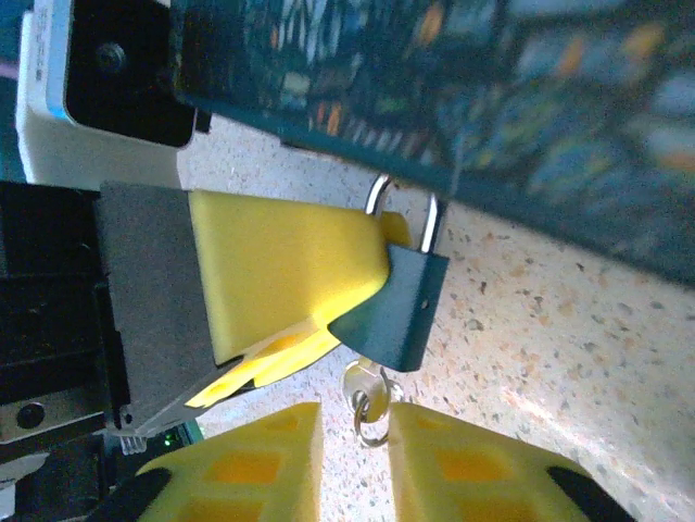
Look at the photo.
[request] Report the depth value at the little silvery metal key at x=365, y=383. Tell me briefly.
[reply] About 16.8 centimetres from the camera.
[request] Give the depth of the small dark blue-grey blocky padlock at x=400, y=310 relative to the camera. Answer in a sentence.
[reply] The small dark blue-grey blocky padlock at x=400, y=310 sits about 9.6 centimetres away.
[request] The pale speckled bench at x=565, y=359 or the spot at x=162, y=50, which one's closer? Answer in a sentence.
[reply] It's the pale speckled bench at x=565, y=359.
[request] Report the depth value at the spot at x=165, y=126. Tell me briefly.
[reply] Estimated at 14.1 centimetres.
[request] How far from the camera would you say the spot at x=353, y=190 is? Answer in a sentence.
[reply] I'd say 17.9 centimetres.
